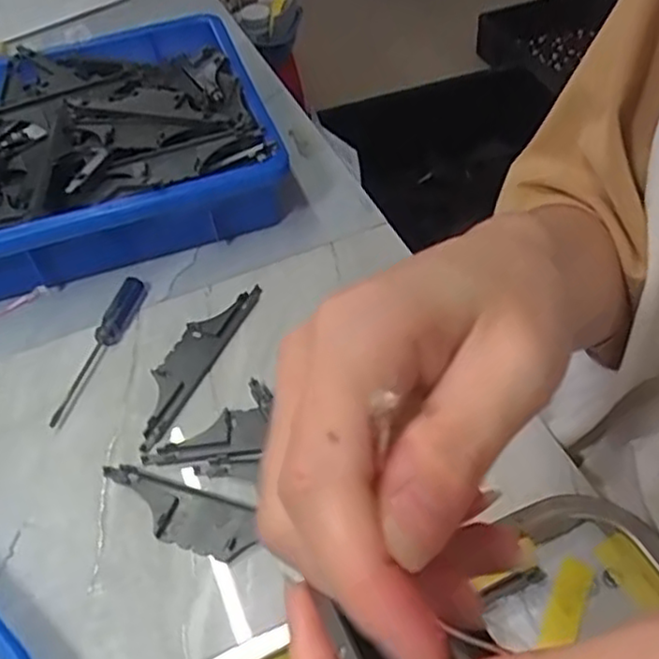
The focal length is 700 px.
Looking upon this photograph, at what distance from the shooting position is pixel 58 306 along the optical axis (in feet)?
1.621

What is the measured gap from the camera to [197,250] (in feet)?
1.692

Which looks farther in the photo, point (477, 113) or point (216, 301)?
point (477, 113)

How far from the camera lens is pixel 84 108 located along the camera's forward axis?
0.542m

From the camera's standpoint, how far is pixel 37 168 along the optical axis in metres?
0.523

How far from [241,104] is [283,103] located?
0.424 ft

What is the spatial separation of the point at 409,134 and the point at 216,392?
1.051 meters

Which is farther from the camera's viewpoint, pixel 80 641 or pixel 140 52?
pixel 140 52

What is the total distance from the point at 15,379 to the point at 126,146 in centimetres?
18.8

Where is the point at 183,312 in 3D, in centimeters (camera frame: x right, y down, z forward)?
(-9.9, -1.2, 47.8)

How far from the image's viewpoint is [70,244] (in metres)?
0.468

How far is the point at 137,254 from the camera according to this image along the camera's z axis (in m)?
0.500

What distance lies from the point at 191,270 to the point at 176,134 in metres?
0.104

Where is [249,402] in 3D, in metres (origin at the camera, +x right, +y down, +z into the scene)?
(-0.048, 0.044, 0.425)

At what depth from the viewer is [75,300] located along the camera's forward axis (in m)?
0.500

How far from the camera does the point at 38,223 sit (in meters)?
0.451

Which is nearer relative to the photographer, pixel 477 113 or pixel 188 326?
pixel 188 326

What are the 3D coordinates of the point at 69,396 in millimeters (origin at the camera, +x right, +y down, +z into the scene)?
(-160, 41, 433)

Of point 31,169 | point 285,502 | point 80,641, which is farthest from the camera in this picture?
point 31,169

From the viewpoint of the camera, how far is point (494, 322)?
159mm

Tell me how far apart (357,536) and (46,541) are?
306 millimetres

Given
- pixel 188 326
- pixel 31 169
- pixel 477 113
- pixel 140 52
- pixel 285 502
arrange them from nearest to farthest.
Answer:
pixel 285 502 → pixel 188 326 → pixel 31 169 → pixel 140 52 → pixel 477 113

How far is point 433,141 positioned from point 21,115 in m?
0.978
